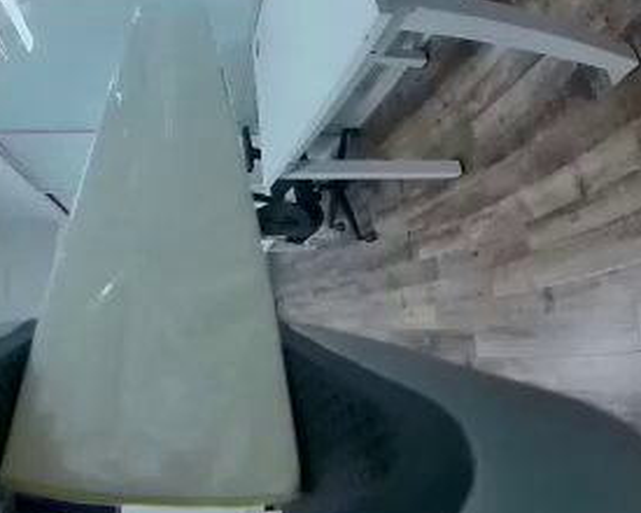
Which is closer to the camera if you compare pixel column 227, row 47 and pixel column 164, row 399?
Pixel column 164, row 399.

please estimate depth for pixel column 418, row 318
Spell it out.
One hundred sixty-five centimetres.

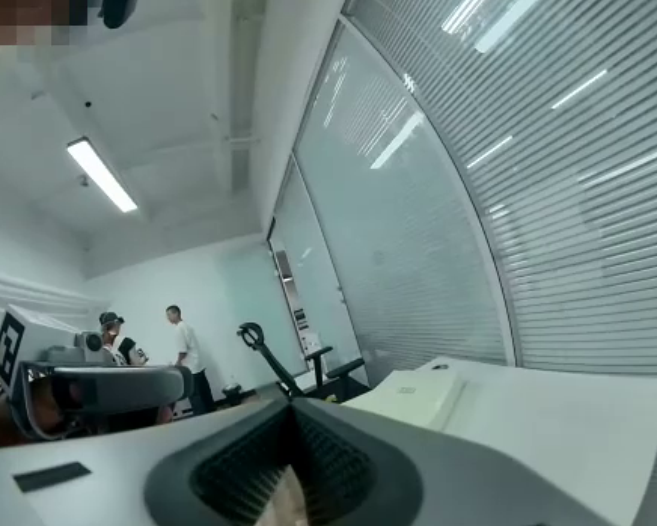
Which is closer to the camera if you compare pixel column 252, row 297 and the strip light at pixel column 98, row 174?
The strip light at pixel column 98, row 174.

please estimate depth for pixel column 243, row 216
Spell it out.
Three hundred fifty-six centimetres.

